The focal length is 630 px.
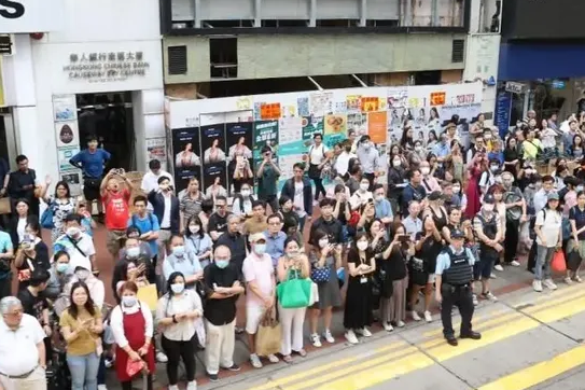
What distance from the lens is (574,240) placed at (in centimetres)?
1064

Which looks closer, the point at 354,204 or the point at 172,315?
the point at 172,315

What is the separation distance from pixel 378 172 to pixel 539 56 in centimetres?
885

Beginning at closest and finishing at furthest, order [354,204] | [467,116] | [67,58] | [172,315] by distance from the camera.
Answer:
[172,315], [354,204], [67,58], [467,116]

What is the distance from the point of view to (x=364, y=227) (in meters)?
9.49

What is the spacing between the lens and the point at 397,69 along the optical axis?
17.4 m

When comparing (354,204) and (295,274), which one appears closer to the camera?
(295,274)

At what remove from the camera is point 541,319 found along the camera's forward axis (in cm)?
973

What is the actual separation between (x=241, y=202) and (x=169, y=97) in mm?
4879

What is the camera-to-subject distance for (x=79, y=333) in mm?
6793

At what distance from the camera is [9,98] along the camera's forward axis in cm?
1236

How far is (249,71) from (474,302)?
796cm

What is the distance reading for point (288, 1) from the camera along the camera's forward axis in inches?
615

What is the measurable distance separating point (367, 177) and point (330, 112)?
116 inches

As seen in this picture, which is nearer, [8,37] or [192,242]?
[192,242]

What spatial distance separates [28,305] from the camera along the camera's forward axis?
7207mm

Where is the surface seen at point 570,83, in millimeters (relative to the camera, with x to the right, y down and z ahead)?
(9908, -3972, 22031)

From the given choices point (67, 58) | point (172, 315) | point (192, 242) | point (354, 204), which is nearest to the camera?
point (172, 315)

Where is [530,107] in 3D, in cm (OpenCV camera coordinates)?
(807, -297, 2103)

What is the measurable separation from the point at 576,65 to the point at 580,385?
1556 cm

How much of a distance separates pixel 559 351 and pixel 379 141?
347 inches

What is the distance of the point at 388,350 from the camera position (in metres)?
8.77

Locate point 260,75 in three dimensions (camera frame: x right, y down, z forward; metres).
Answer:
(-0.78, -2.90, 15.30)
